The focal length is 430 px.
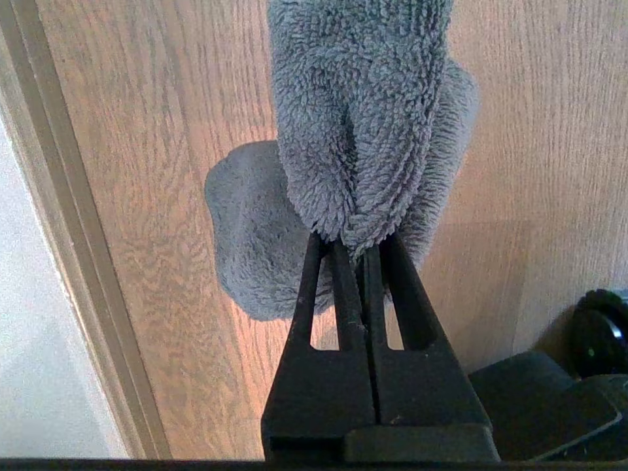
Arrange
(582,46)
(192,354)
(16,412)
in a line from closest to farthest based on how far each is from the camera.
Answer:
(16,412) → (582,46) → (192,354)

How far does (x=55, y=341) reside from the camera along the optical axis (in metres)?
0.421

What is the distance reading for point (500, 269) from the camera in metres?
0.516

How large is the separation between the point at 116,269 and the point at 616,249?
59.6 centimetres

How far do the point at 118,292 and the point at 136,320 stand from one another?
47mm

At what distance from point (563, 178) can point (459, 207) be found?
0.115m

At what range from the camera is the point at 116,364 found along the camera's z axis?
1.645 ft

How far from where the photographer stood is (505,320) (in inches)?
21.50

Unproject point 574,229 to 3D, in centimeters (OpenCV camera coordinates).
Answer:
(30.3, -0.7, 49.3)

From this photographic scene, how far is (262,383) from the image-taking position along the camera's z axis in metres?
0.588

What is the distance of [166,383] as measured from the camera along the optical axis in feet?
1.910

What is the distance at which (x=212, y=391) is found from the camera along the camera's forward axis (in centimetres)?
59.1

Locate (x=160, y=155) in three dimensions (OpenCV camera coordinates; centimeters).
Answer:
(-16.2, -8.4, 45.1)

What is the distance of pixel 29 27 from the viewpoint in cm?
38.1

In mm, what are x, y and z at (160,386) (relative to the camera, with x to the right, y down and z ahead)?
(-212, 210, 586)

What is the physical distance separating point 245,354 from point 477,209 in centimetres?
34.5

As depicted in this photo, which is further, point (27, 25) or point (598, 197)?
point (598, 197)

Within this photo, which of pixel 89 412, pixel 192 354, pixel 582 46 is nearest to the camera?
pixel 582 46

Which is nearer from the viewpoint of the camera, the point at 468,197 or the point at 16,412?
the point at 16,412

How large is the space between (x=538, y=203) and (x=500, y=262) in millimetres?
81

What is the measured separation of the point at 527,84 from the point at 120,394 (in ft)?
1.883

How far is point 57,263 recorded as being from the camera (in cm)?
42.2

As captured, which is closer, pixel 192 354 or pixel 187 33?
pixel 187 33
